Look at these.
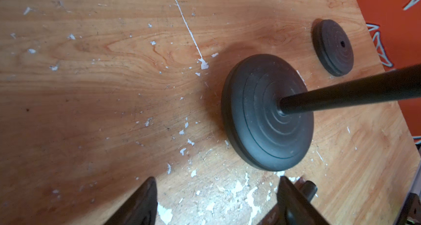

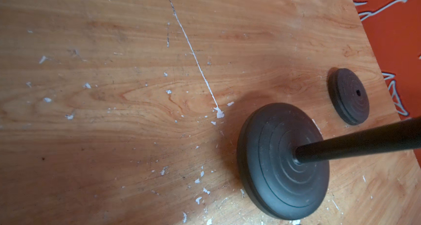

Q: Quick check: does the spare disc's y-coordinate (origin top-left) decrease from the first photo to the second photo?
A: no
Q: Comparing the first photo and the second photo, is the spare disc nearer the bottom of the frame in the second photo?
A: yes
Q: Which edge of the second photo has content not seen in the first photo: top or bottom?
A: top
